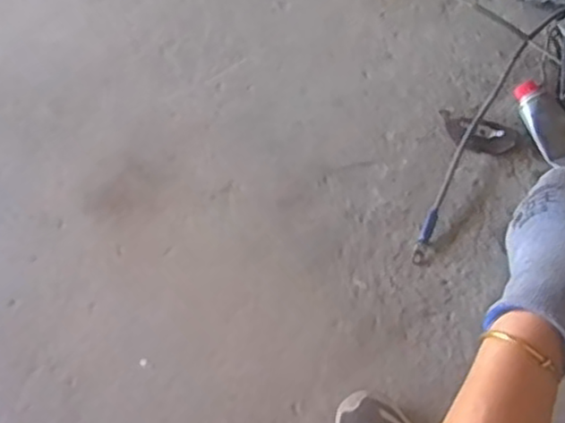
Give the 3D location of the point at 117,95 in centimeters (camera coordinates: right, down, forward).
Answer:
(-27.4, -19.7, 121.5)

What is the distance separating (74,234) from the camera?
113.6cm

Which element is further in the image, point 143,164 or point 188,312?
point 143,164

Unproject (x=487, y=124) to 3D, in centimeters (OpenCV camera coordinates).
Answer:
(30.7, -13.0, 102.0)

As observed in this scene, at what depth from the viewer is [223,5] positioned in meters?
1.238

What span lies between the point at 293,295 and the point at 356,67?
0.385 meters

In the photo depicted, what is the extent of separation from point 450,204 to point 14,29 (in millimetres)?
838

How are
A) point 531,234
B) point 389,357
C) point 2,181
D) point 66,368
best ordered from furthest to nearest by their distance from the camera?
point 2,181, point 66,368, point 389,357, point 531,234

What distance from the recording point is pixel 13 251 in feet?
3.764

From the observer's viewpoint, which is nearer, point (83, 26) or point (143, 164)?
point (143, 164)

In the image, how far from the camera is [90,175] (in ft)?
3.835

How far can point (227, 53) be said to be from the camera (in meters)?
1.201

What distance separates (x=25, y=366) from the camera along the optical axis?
107.1 cm

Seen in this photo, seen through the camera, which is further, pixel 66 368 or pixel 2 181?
pixel 2 181

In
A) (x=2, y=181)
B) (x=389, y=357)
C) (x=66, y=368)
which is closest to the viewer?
(x=389, y=357)

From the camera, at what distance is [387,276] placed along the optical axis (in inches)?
38.82

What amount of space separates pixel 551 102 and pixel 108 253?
2.287ft

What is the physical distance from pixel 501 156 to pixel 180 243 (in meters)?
0.499

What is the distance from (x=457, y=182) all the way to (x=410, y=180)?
0.071 m

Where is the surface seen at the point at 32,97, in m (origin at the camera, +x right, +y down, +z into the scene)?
(-0.422, -0.198, 1.252)

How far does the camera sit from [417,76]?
3.602ft

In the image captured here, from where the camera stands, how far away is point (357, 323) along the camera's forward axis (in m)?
0.979

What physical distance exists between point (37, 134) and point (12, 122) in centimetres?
5.7
